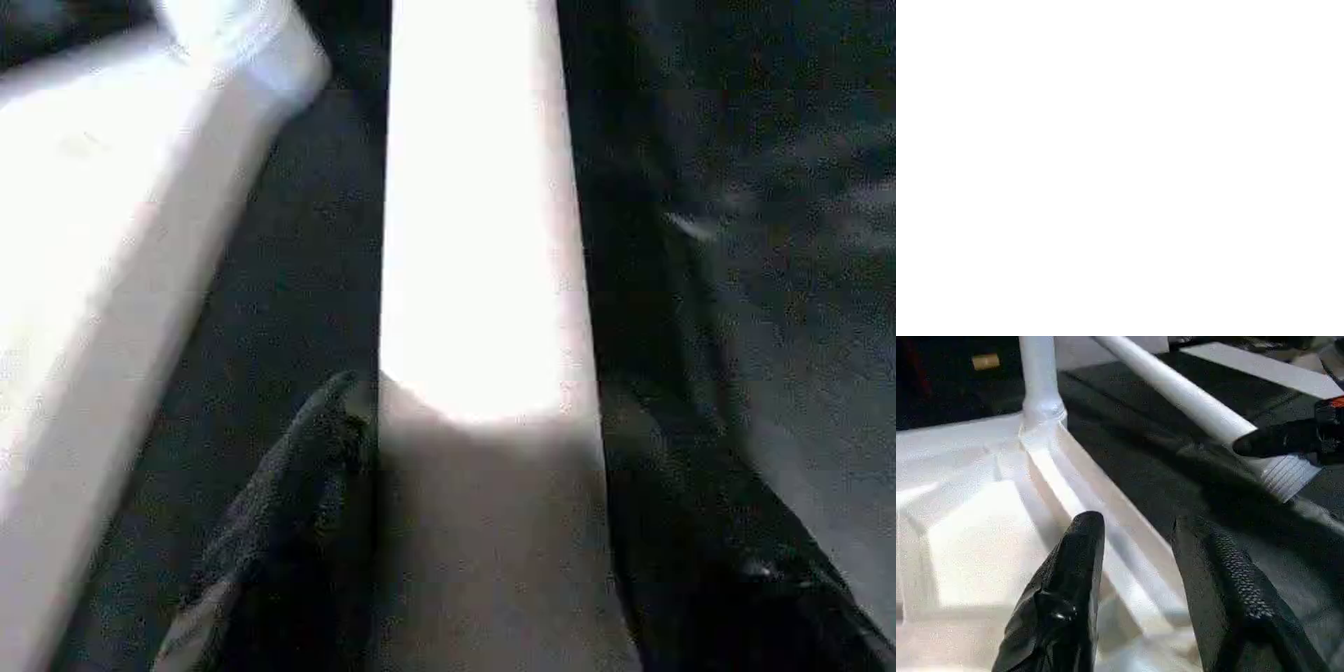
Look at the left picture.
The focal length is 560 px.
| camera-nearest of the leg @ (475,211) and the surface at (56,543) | leg @ (475,211) |
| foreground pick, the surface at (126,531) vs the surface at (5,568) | surface at (5,568) |
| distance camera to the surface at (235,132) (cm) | 25.9 |
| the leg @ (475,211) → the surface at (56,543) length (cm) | 19.3 |
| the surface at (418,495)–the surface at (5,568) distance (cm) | 17.0 |
